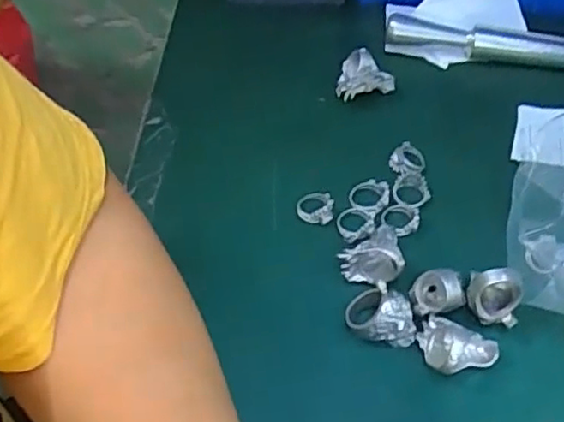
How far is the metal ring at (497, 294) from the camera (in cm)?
33.5
